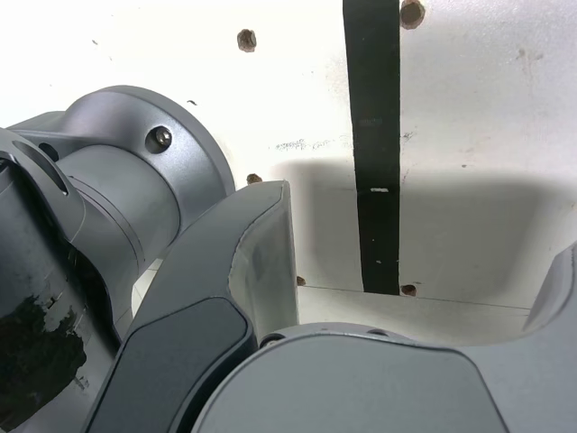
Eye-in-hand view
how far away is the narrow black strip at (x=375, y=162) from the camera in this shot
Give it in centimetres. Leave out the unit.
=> 15.8
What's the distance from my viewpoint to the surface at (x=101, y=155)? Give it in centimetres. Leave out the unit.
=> 16.5
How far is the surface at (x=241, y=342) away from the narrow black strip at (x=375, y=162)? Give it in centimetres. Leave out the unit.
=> 11.5
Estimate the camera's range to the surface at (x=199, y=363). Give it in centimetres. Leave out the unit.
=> 6.3
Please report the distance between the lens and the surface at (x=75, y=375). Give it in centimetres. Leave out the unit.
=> 12.6
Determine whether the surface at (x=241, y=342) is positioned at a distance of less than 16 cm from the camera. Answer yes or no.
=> yes
